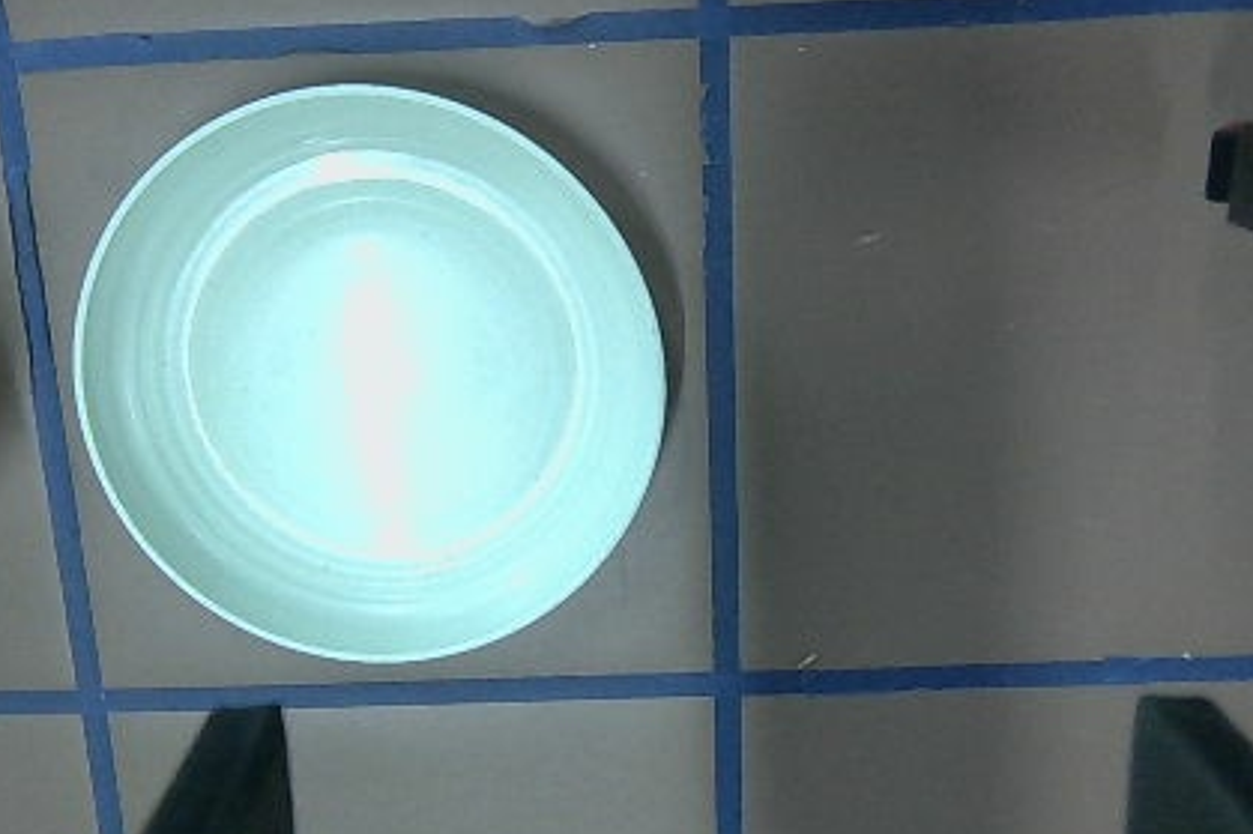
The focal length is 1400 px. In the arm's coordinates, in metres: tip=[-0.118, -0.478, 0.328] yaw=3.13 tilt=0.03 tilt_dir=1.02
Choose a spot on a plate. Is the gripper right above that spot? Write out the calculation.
Plate: pixel (375, 348)
Going straight down, the gripper lands at: (677, 282)
Offset right in the picture ~ -0.104 m
Offset up in the picture ~ -0.019 m
Picture right, in the arm's axes = (cos(yaw), sin(yaw)) = (cos(3.13), sin(3.13)) = (-1.000, 0.012)
Picture up, in the arm's axes = (-sin(yaw), cos(yaw)) = (-0.012, -1.000)
Move = offset right * picture right + offset up * picture up = -0.104 * (-1.000, 0.012) + (-0.019) * (-0.012, -1.000) = (0.104, 0.018) m
New position = tip + move = (-0.118, -0.478) + (0.104, 0.018) = (-0.014, -0.460) m
Distance to move = sqrt(0.104**2 + 0.018**2) = 0.106 m
Lined up (within 0.02 m)? 0.106 >= 0.02, so no
